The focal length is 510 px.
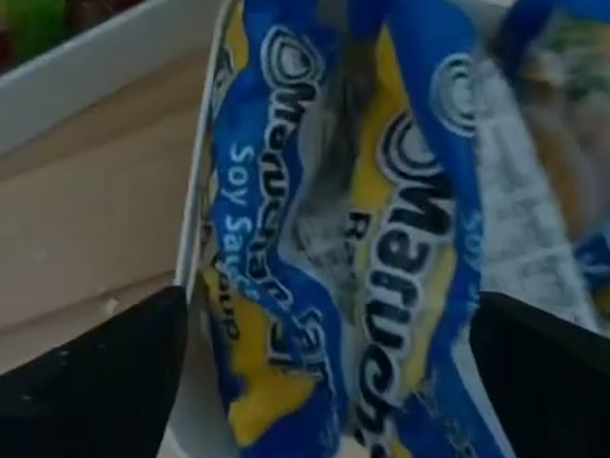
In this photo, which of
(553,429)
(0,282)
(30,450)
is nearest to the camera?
(30,450)

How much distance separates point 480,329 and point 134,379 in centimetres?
6.8

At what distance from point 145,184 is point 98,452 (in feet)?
0.46

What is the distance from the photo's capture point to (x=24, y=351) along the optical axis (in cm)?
18.9

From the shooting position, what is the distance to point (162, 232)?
196mm

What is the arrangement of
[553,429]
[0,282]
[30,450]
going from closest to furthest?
[30,450], [553,429], [0,282]

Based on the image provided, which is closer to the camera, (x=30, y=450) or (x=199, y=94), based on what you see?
(x=30, y=450)

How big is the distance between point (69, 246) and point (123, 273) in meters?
0.02

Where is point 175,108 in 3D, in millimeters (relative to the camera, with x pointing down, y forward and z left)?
(-47, 194, 50)

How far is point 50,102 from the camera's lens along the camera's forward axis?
175 mm

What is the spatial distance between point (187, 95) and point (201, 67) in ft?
0.04

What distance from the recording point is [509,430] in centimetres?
9.3

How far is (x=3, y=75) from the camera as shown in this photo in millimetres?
155

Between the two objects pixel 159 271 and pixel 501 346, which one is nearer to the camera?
pixel 501 346

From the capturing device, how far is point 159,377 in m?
0.09

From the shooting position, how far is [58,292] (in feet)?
0.62

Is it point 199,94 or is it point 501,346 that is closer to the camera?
point 501,346

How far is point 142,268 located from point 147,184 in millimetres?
33

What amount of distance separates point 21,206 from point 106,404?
0.477 feet

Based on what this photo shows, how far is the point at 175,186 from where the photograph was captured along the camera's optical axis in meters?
0.20

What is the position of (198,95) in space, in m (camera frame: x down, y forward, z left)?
(-0.052, 0.195, 0.042)

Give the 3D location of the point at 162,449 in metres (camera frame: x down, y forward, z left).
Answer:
(0.089, 0.202, 0.058)

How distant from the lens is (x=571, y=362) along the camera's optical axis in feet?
0.25
